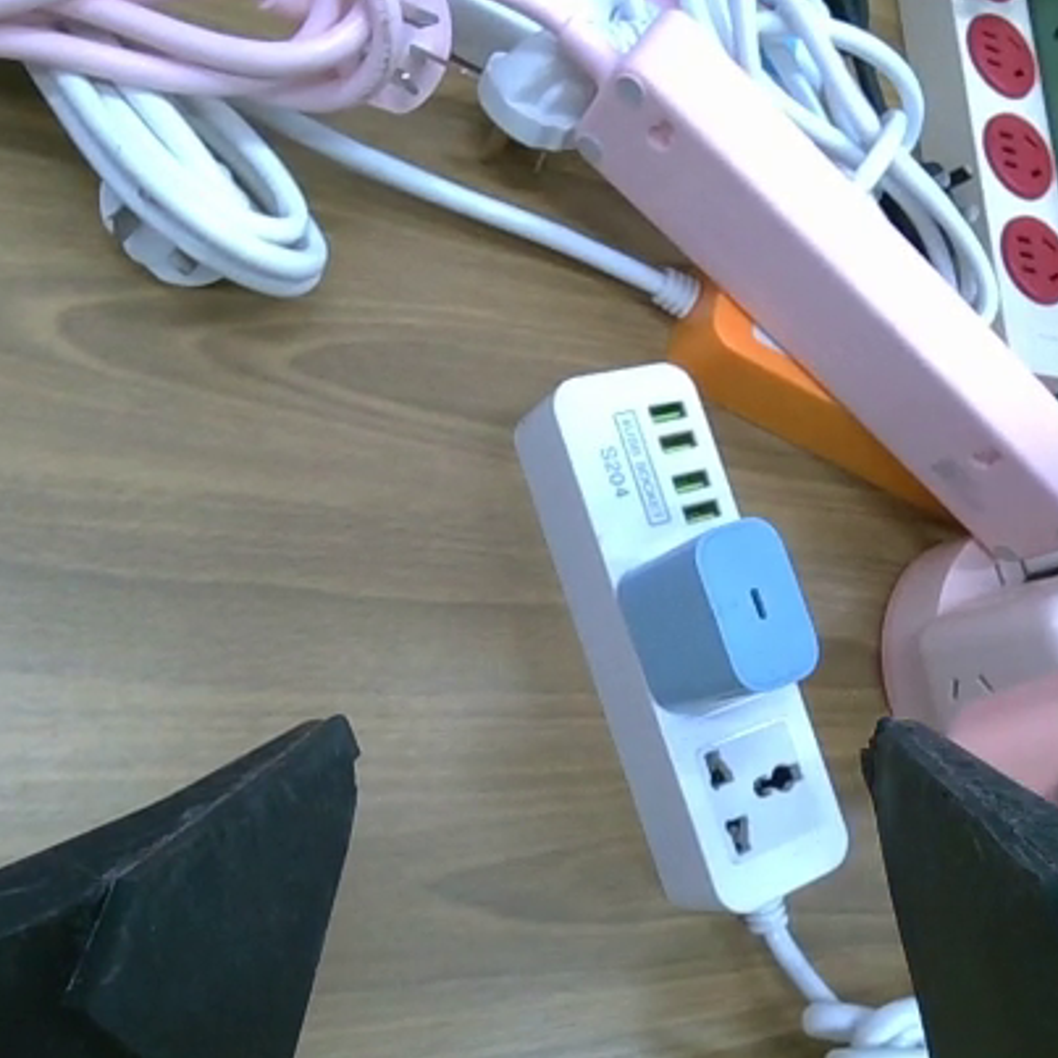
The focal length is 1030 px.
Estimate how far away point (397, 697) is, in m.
0.280
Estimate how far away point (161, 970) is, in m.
0.093
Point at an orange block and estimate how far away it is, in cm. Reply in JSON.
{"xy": [791, 418], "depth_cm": 34.6}
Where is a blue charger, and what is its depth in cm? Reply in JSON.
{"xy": [720, 613], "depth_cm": 24.6}
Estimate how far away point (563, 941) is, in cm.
28.9
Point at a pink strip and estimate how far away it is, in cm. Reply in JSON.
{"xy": [857, 271], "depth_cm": 28.8}
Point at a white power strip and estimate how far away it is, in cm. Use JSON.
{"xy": [641, 741], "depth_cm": 29.2}
